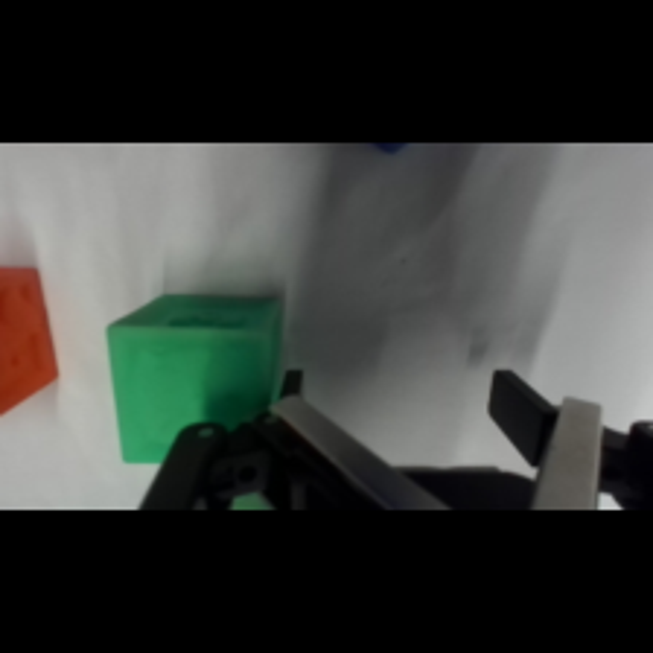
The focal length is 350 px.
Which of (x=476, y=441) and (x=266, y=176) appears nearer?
(x=266, y=176)

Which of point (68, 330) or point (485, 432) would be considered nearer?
point (68, 330)

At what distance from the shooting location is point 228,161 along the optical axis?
0.151 m

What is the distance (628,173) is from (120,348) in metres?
0.229

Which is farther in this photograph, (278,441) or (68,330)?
(68,330)

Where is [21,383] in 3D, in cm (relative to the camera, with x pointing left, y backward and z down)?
(12.9, -14.9, 2.2)

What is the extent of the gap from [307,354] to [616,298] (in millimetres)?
162

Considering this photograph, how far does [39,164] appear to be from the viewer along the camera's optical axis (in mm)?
145

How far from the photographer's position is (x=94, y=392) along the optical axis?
0.572 ft

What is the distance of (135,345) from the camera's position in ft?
0.375

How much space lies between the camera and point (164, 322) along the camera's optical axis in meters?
0.120

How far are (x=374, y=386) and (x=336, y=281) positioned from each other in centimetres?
5.9

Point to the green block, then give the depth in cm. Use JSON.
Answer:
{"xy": [196, 371], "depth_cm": 11.8}

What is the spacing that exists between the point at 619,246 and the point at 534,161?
2.48 inches

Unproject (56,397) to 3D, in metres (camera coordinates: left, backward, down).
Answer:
(0.133, -0.174, 0.033)

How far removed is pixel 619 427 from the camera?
0.670 feet

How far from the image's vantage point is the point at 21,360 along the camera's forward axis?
148mm

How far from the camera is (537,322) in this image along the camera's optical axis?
0.599 feet
